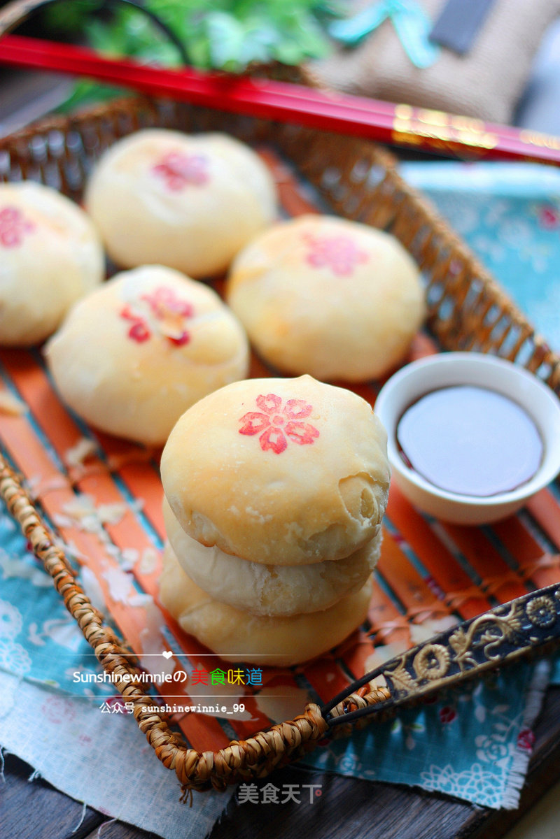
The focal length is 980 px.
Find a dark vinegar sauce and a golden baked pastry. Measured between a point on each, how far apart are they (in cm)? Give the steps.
Dark vinegar sauce: pixel (470, 440), depth ≈ 33.0 cm
Golden baked pastry: pixel (278, 471), depth ≈ 25.7 cm
Difference across the image ≈ 6.5 cm
Depth difference = 33.0 - 25.7 = 7.3 cm
Total distance = sqrt(difference across the image^2 + depth difference^2) = sqrt(6.5^2 + 7.3^2) = 9.8 cm
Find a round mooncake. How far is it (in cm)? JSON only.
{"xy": [144, 352], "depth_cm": 33.4}
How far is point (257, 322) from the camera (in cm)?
36.5
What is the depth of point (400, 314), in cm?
36.3
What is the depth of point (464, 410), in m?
0.338
